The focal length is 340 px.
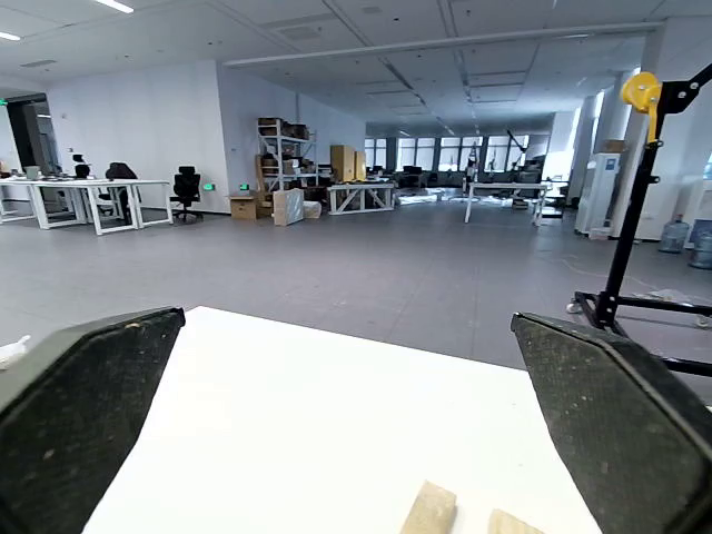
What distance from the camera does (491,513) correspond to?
9.23 inches

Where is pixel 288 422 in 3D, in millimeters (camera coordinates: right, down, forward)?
(-65, 128, 330)

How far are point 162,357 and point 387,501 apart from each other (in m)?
0.228

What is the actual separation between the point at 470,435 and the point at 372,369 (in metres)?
0.137

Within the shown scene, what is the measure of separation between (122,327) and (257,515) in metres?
0.226

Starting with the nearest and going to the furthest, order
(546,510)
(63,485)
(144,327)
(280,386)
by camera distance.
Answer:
(63,485)
(144,327)
(546,510)
(280,386)

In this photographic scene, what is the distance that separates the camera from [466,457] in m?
0.292

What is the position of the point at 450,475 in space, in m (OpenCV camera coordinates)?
(0.076, 0.149, 0.274)

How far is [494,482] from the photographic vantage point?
0.269 m

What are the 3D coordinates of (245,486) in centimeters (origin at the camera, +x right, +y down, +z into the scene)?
(-8.5, 15.1, 26.2)

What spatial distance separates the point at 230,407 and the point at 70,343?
1.041ft

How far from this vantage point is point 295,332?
50.7cm

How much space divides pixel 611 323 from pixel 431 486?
2.295 meters

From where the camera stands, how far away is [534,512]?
24.5cm

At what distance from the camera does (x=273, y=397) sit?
1.192 ft

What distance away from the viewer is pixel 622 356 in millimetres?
61

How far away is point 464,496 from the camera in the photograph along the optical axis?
0.256 meters

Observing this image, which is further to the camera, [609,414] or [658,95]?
[658,95]

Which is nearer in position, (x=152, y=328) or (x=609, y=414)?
(x=609, y=414)

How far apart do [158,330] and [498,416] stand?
34.1 centimetres

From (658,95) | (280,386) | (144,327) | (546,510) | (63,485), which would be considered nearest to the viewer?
(63,485)

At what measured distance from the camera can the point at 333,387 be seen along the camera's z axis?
1.254 feet

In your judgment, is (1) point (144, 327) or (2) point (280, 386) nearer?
(1) point (144, 327)
